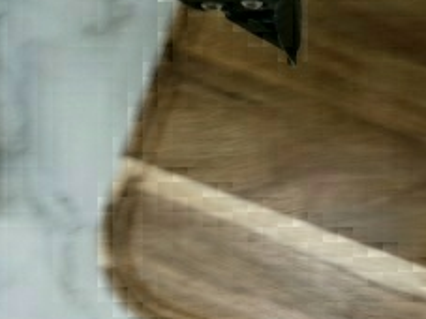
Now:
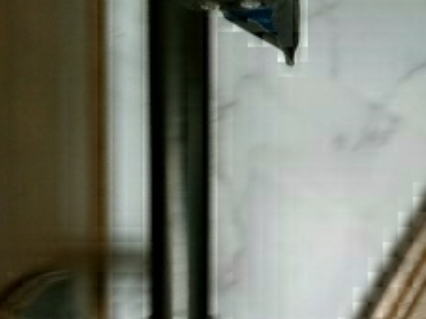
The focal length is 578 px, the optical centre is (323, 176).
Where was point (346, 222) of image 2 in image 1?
[103, 89]
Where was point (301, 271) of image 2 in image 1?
[74, 132]
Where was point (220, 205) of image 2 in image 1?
[3, 92]
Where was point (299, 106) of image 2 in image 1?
[53, 9]
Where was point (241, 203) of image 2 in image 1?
[19, 88]
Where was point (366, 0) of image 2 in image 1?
out of view
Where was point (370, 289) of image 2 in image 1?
[131, 137]
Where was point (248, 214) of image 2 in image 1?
[26, 96]
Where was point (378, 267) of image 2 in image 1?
[133, 119]
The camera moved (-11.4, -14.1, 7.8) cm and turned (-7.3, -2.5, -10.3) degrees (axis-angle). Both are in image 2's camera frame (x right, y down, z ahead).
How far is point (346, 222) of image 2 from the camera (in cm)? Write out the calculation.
Match in image 1: (103, 89)
Lens distortion: small
With the camera's turn undone = (103, 89) rotated by (7.3, 2.5, 10.3) degrees = (151, -23)
Parallax in y = -23 − 222 = -245 px
Pixels from centre = -23 − 176 = -199 px
Depth = (focal length × move down − pixels from centre × move ahead) / parallax = (578 × (-14.1) − (-199) × 7.8) / (-245) = (-8149.8 − (-1552.2)) / (-245) = -6597.6 / (-245) = 26.9 cm
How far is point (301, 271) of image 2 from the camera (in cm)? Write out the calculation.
Match in image 1: (74, 132)
Lens distortion: small
With the camera's turn undone = (74, 132) rotated by (7.3, 2.5, 10.3) degrees = (116, 16)
Parallax in y = 16 − 271 = -255 px
Pixels from centre = 16 − 176 = -160 px
Depth = (focal length × move down − pixels from centre × move ahead) / parallax = (578 × (-14.1) − (-160) × 7.8) / (-255) = (-8149.8 − (-1248)) / (-255) = -6901.8 / (-255) = 27.1 cm
